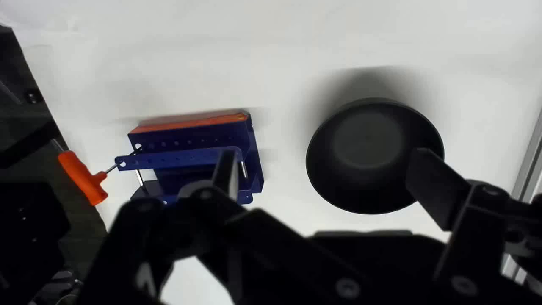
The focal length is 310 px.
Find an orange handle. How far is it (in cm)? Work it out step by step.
Pixel: (87, 181)
Opposite edges: (69, 151), (105, 198)
Size in pixels = sqrt((105 - 69)^2 + (198 - 151)^2) = 59 px
Real size: about 6.9 cm
Depth = focal length * real size / size in pixels = 310 * 6.9 / 59 = 36.3 cm
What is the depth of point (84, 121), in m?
0.517
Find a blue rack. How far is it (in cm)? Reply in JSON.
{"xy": [181, 151], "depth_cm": 44.0}
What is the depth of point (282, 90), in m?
0.445
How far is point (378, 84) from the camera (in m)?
0.419
